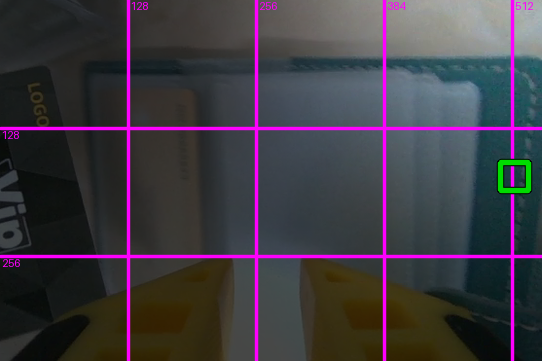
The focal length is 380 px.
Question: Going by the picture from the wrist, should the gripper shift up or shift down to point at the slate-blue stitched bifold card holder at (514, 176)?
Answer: up

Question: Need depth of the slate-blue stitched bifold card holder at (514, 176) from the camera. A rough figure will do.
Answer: 8 cm

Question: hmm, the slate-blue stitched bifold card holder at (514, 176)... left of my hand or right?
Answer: right

